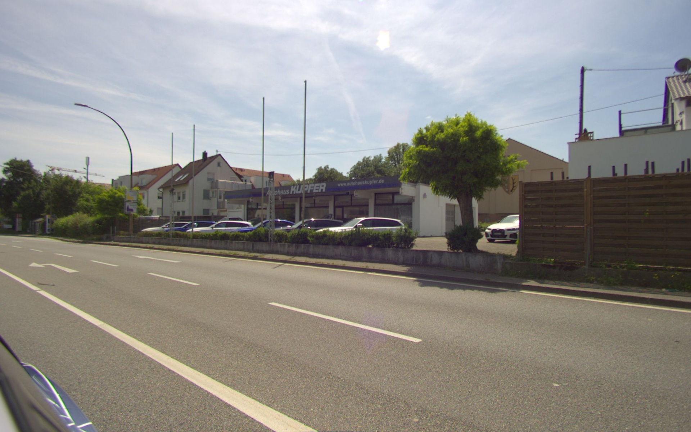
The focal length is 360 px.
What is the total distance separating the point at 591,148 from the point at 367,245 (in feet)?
41.8

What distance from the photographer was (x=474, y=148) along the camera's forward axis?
9.53m

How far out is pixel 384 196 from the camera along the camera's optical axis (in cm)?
2698

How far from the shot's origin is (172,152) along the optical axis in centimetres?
2399

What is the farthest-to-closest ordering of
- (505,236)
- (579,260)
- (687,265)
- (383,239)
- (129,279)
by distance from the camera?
(505,236) → (383,239) → (129,279) → (579,260) → (687,265)

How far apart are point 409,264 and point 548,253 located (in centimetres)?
376

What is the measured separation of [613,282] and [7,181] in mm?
94056

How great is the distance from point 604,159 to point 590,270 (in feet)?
40.7

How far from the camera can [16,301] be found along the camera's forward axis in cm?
687

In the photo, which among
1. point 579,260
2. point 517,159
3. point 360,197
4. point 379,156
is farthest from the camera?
point 379,156

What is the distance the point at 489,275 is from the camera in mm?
8461

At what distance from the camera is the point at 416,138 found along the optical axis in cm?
1038

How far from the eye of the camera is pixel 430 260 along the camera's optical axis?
1024cm

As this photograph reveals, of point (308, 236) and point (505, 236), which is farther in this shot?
point (505, 236)

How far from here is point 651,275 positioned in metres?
6.76

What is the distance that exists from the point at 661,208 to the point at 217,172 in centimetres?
5438

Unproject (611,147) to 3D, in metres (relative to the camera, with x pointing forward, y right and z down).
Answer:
(16.65, 12.57, -3.03)

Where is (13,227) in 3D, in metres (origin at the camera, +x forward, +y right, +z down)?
(71.00, -64.51, 2.38)

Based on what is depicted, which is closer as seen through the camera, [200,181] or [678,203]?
[678,203]

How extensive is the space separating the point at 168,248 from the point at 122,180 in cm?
6451

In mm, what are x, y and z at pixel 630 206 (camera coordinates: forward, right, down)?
(7188, 5815, -165)

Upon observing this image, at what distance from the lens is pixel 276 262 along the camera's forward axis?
42.1ft
